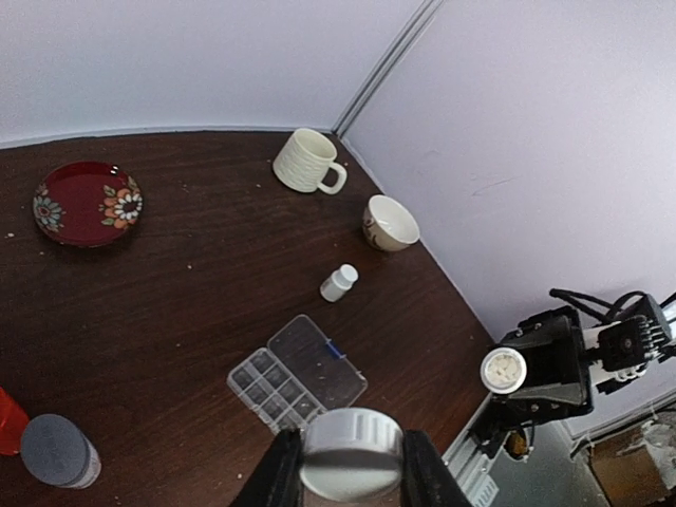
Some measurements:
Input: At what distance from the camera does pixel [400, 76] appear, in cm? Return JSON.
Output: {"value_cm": 79.8}
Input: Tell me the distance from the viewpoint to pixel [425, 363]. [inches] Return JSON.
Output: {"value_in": 22.4}
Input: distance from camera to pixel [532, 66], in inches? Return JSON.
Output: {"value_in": 23.4}
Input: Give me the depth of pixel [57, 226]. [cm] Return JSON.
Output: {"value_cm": 34.2}
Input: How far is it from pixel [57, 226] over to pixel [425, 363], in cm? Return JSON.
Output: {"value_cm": 58.3}
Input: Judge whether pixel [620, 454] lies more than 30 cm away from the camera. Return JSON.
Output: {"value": true}
